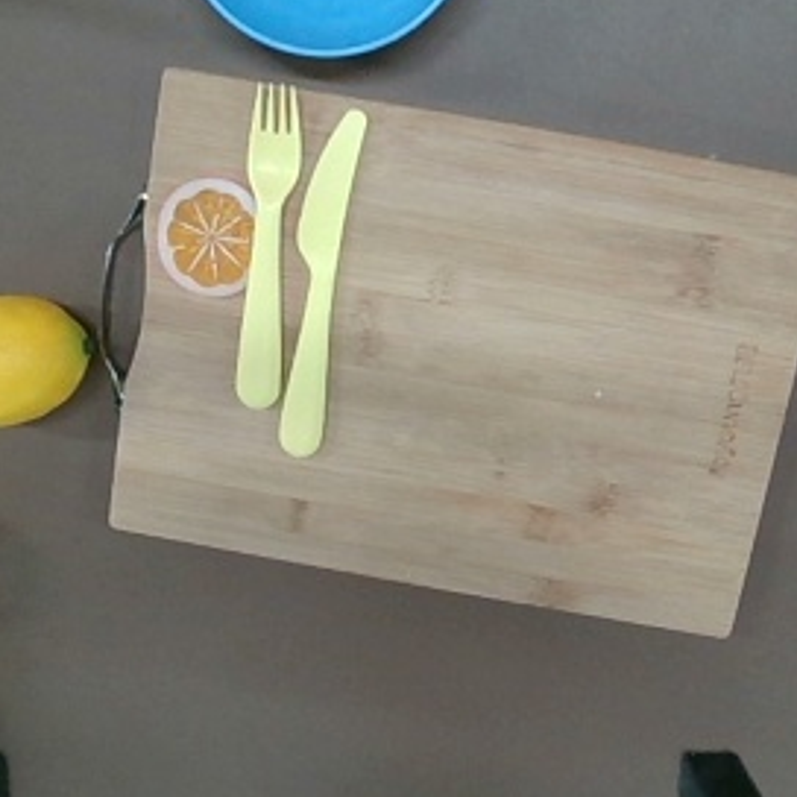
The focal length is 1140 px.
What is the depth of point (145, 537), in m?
0.600
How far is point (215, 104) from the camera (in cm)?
54.5
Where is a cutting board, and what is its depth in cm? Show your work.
Position in the image: (569, 317)
Edges: (144, 298), (784, 412)
Size in pixels = √((784 − 144)² + (412 − 298)²) = 650 px
True size ≈ 32.3 cm
Distance from the camera = focal length × true size ÷ size in pixels = 1140 × 32.3 ÷ 650 = 56.6 cm
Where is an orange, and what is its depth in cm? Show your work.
Position in the image: (206, 230)
Edges: (206, 180), (206, 294)
Size in pixels = 294 − 180 = 114 px
True size ≈ 5.6 cm
Distance from the camera = focal length × true size ÷ size in pixels = 1140 × 5.6 ÷ 114 = 56.0 cm
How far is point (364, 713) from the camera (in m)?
0.616
